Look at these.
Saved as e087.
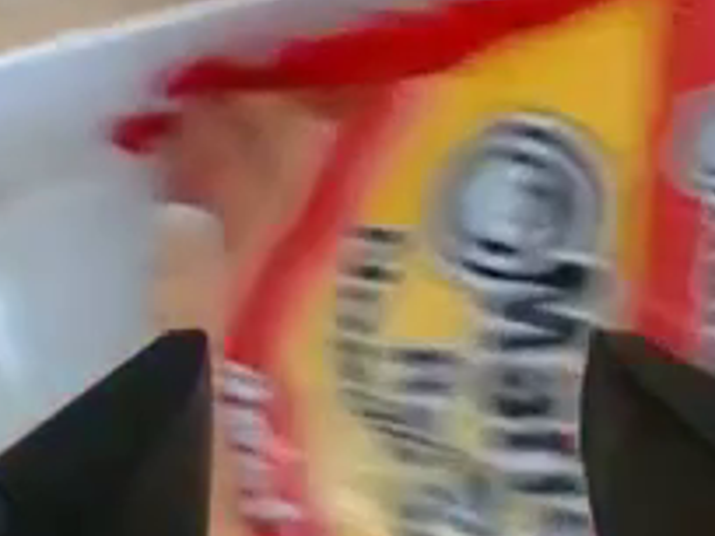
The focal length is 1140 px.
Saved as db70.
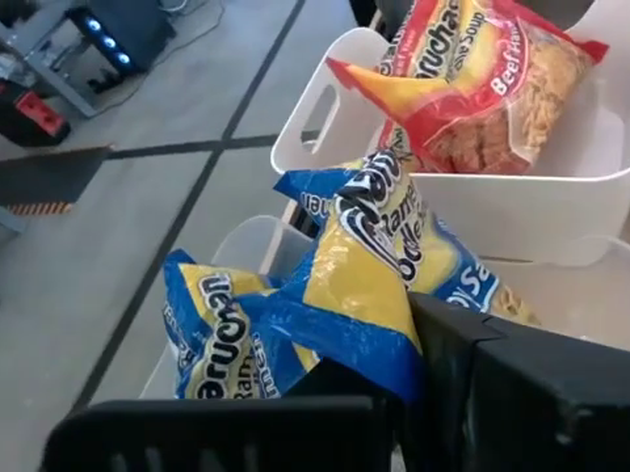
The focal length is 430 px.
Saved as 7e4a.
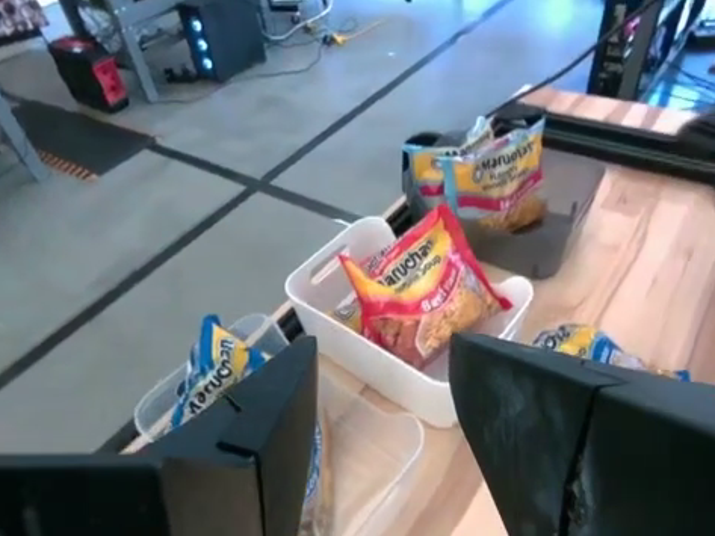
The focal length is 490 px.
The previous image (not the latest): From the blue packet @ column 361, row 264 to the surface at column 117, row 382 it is 1524 millimeters.
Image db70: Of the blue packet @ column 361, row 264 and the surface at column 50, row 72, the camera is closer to the blue packet @ column 361, row 264.
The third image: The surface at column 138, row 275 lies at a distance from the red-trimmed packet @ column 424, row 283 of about 1564 millimeters.
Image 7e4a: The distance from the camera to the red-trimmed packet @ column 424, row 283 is 437 millimeters.
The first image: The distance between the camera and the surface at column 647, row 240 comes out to 177 millimeters.
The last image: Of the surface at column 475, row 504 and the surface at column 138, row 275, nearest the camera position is the surface at column 475, row 504.
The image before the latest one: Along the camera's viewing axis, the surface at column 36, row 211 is 2349 millimeters out.
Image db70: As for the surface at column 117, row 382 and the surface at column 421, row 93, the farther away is the surface at column 117, row 382.
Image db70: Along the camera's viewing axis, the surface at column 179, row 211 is 1751 millimeters out.
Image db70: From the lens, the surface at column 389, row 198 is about 112 millimeters away.
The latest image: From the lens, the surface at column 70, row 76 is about 2667 millimeters away.
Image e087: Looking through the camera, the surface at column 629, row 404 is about 95 millimeters away.
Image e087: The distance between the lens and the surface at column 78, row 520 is 68 millimeters.
